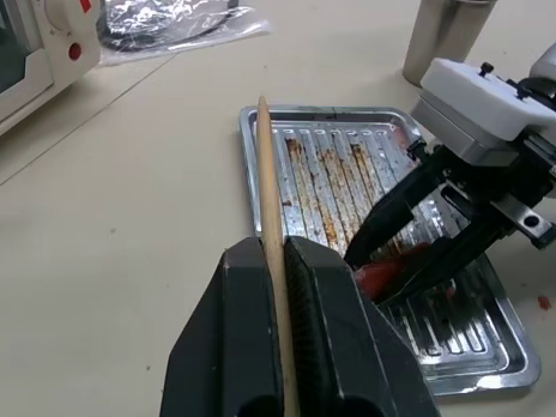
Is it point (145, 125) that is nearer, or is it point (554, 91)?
point (554, 91)

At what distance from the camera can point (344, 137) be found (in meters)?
0.351

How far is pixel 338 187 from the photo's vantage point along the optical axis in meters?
0.318

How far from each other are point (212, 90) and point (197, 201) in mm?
127

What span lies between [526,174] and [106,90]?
0.308 m

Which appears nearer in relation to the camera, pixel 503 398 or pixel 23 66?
pixel 503 398

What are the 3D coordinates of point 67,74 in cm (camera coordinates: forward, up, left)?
(34.9, 10.2, 16.0)

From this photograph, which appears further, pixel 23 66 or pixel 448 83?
pixel 23 66

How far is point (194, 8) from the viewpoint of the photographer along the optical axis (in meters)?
0.462

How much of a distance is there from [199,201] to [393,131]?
0.161m

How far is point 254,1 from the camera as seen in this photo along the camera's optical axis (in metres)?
0.505

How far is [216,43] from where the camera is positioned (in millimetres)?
441

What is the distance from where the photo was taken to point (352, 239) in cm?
27.6

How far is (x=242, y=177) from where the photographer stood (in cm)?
31.4

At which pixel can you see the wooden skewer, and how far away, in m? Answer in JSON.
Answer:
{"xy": [269, 197], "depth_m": 0.113}

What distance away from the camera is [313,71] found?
0.421 m

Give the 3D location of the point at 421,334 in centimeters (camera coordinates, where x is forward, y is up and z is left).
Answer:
(24.8, -6.5, -7.3)
